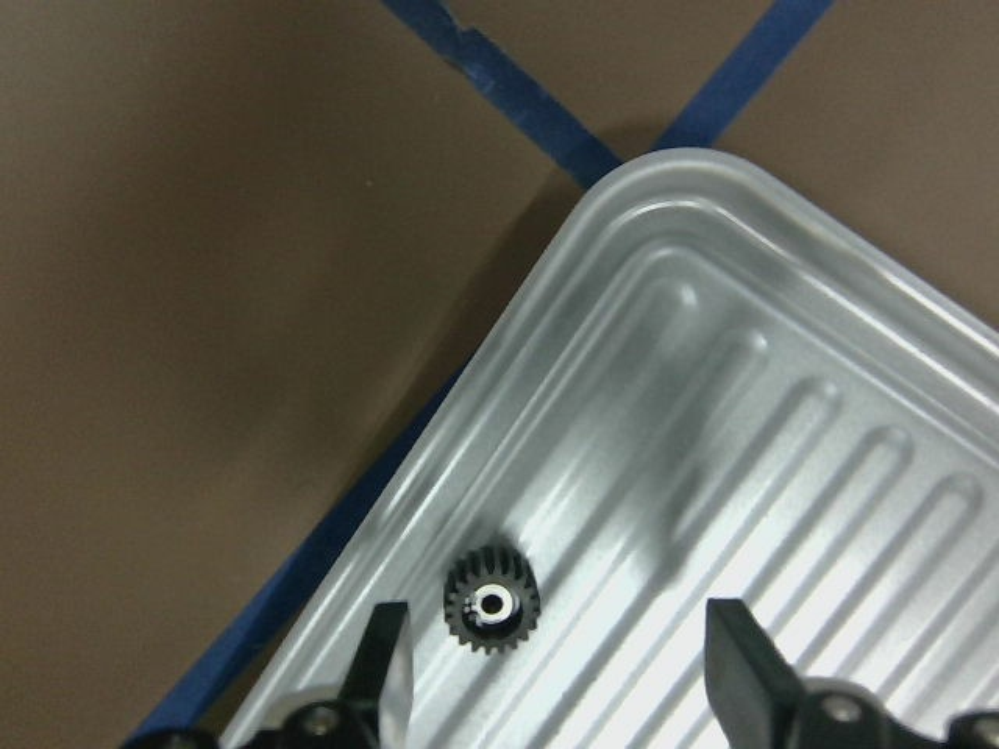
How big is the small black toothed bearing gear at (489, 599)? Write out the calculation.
Actual size: about 2.2 cm
Endpoints: (475, 551), (504, 648)
Size in pixels = sqrt((504 - 475)^2 + (648 - 551)^2) = 101 px
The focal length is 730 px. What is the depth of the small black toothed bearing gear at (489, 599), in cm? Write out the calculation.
Depth = focal length * actual size / size in pixels = 730 * 2.2 / 101 = 15.9 cm
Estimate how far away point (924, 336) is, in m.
0.158
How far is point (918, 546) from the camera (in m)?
0.167
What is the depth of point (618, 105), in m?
0.160
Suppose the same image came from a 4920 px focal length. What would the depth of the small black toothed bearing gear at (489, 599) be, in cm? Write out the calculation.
Depth = focal length * actual size / size in pixels = 4920 * 2.2 / 101 = 107.2 cm
